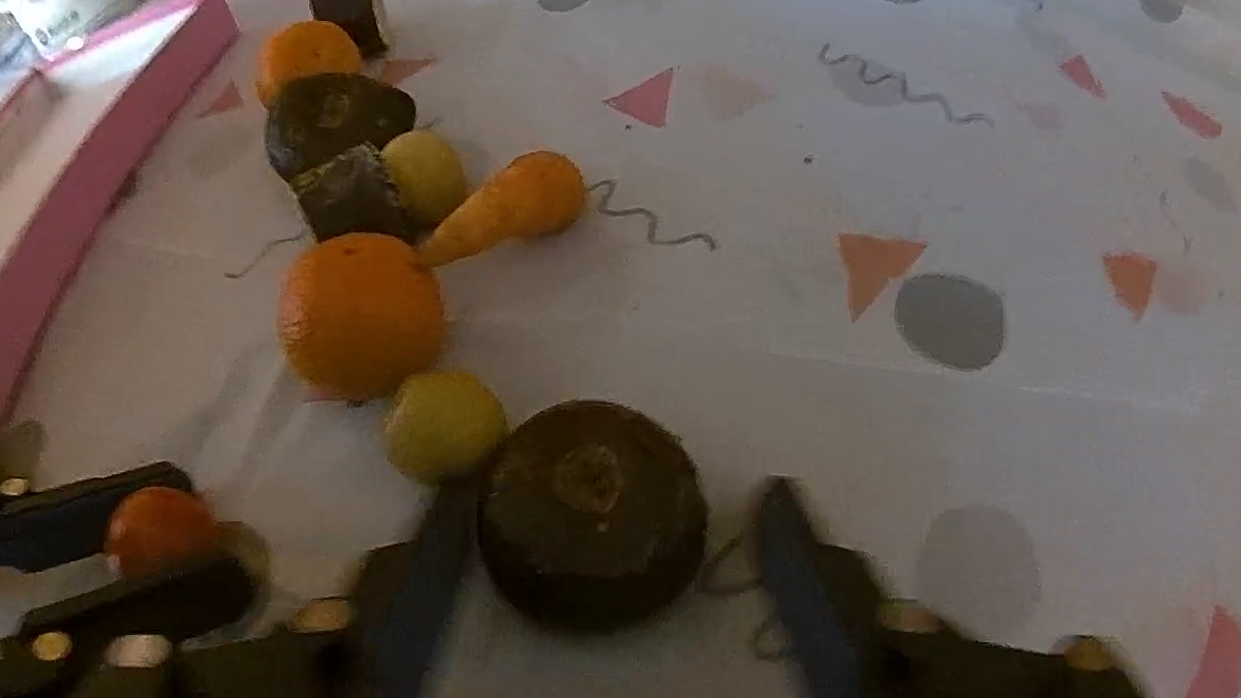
<question>Does the dark round fruit near column 593, row 547 fail to be farther from the camera than the carrot?</question>
<answer>Yes</answer>
<question>If the camera's far clipping plane were pulled steadily inward, which of the carrot or the dark round fruit near column 593, row 547 would get clipped first?</question>
<answer>The carrot</answer>
<question>Suppose the planner flips the frame vertically. Which side, right or left, holds the cloth near column 994, row 171?</question>
<answer>Right</answer>
